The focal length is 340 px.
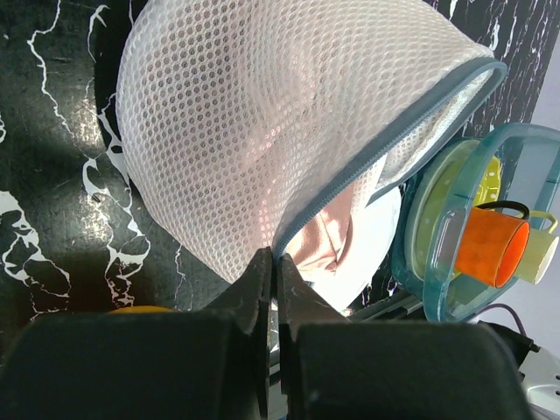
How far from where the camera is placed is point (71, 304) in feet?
0.65

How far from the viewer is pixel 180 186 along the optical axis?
0.17 m

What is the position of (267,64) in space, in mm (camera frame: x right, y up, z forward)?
(-6, 62, 141)

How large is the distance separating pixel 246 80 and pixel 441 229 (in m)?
0.27

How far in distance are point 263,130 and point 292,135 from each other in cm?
1.7

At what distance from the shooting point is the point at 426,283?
364mm

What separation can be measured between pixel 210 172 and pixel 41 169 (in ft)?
0.29

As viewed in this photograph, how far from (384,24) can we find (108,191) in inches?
6.45

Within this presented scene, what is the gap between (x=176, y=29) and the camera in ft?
0.48

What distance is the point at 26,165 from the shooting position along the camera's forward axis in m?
0.17

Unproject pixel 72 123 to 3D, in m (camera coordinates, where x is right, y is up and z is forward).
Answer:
(-0.107, 0.046, 0.173)

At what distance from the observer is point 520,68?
1.733 feet

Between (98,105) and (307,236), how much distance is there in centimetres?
13.1

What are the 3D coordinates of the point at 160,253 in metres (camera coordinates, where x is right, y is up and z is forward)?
(-0.080, -0.027, 0.227)

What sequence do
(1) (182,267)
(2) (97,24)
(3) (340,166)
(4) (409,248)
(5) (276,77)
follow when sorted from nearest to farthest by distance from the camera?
(3) (340,166)
(5) (276,77)
(2) (97,24)
(1) (182,267)
(4) (409,248)

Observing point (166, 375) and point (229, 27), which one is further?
point (229, 27)

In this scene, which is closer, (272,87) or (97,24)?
(272,87)

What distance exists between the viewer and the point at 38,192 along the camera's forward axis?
17.3 centimetres

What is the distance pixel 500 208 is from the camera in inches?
19.06

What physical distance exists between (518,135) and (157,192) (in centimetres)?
38.2

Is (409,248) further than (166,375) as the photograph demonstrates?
Yes

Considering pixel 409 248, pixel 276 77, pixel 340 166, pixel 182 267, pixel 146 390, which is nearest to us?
pixel 146 390

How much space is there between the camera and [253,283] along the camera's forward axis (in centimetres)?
10.0
